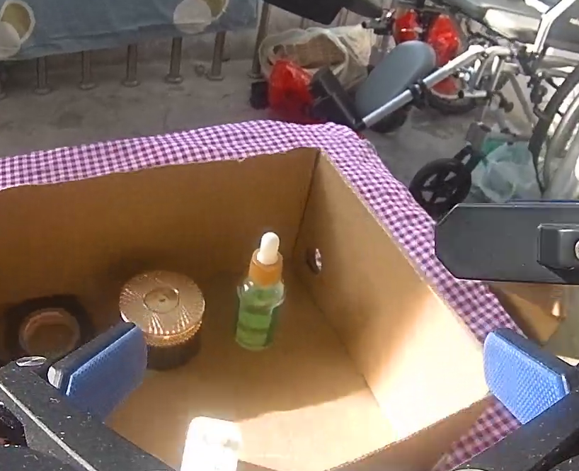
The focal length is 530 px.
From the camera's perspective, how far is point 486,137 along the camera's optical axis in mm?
1137

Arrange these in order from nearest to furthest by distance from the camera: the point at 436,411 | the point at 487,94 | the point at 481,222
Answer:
the point at 481,222, the point at 436,411, the point at 487,94

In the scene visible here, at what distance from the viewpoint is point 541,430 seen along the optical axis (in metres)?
0.072

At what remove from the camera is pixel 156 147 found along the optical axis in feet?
1.616

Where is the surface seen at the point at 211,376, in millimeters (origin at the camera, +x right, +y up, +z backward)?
(-50, -91, -333)

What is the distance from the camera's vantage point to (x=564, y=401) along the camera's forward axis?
0.259ft

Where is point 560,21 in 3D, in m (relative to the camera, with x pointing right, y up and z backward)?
(0.586, 0.460, -0.980)

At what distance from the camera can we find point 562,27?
0.995m

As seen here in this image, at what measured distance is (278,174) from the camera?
0.354 m

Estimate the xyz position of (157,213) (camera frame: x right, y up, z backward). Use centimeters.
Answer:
(-8.4, 1.4, -33.3)

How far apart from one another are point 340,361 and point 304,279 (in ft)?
0.248

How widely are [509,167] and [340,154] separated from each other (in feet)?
2.754

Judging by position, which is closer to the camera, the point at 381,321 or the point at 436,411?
the point at 436,411

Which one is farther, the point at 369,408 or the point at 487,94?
the point at 487,94

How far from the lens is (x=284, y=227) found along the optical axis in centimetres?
39.1

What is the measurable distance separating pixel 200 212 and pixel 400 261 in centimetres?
13.3

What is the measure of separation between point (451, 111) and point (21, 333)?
1606 millimetres

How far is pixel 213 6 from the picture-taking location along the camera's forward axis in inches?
55.53

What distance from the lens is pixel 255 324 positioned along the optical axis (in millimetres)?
342

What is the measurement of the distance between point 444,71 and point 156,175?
823 millimetres

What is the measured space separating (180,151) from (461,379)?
339 mm

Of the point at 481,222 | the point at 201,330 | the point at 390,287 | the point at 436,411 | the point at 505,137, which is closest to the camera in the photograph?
the point at 481,222
